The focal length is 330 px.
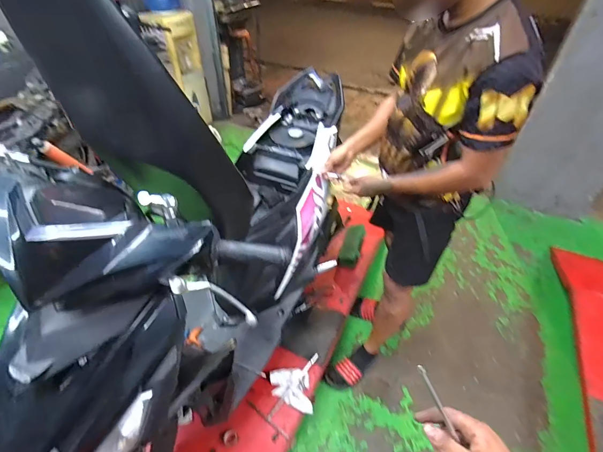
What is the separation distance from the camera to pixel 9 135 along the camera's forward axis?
5.207ft

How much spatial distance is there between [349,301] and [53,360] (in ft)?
4.140

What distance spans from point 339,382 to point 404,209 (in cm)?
81.8

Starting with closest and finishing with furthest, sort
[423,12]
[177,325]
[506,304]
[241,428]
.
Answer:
[177,325]
[423,12]
[241,428]
[506,304]

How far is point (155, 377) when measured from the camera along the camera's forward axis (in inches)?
23.08

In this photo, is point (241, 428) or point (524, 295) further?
point (524, 295)

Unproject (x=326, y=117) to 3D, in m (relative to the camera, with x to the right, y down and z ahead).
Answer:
(0.102, -0.436, 1.329)

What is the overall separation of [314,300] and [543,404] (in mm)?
1050

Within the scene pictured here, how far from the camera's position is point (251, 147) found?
122.7 centimetres

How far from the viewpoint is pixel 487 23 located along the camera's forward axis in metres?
0.733

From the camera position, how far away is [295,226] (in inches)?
43.63

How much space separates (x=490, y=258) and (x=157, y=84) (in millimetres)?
2062

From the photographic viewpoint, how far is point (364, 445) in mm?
1277

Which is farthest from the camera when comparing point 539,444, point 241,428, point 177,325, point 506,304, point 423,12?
point 506,304

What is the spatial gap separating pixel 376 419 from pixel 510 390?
2.001 feet

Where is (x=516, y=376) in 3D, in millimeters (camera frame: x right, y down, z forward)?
(959, 670, 1475)

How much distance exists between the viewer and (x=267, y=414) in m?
1.210

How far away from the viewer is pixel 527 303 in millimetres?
1764

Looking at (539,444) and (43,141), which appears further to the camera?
(43,141)

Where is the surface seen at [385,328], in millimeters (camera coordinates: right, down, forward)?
(344, 421, 1356)

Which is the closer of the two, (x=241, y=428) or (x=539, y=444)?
(x=241, y=428)

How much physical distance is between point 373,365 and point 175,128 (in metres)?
1.345

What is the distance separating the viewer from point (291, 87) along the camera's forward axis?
1355mm
